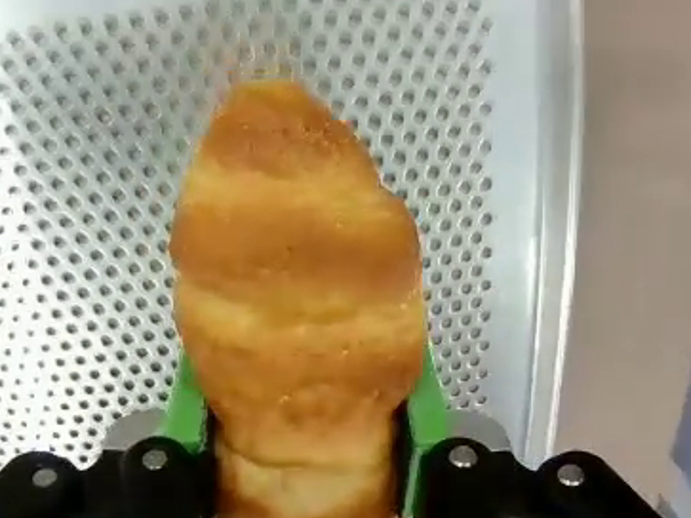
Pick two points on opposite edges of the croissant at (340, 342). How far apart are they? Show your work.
Physical size ≈ 4.1 cm
Edge pixels: (190, 355), (425, 336)
Apparent size = sqrt((425 - 190)^2 + (355 - 336)^2) = 236 px
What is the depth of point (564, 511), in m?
0.089
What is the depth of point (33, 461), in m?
0.096
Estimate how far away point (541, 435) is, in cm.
27.9
